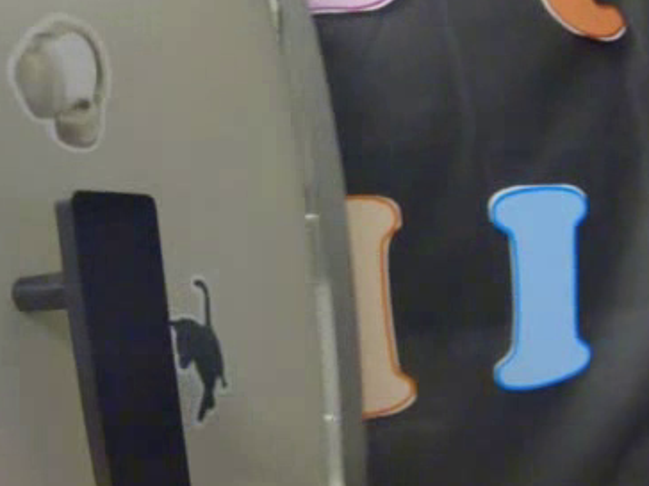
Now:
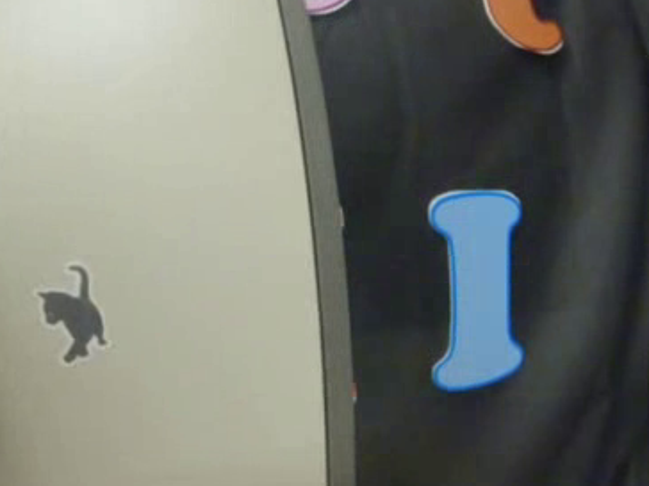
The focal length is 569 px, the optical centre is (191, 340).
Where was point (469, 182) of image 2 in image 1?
[532, 176]
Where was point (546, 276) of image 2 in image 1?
[616, 273]
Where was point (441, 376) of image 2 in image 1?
[503, 376]
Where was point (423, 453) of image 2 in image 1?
[482, 454]
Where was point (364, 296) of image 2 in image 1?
[425, 294]
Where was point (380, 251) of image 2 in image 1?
[438, 250]
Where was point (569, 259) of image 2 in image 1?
[637, 255]
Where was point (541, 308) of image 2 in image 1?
[611, 306]
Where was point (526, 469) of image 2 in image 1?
[590, 473]
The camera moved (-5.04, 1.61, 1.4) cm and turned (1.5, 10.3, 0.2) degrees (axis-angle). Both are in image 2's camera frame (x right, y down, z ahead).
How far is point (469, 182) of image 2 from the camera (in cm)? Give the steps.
Match in image 1: (532, 176)
Lens distortion: too large to triangulate
Depth by eye ≈ 66.1 cm
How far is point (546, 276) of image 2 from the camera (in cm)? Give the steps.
Match in image 1: (616, 273)
Lens distortion: too large to triangulate
Depth by eye ≈ 68.3 cm
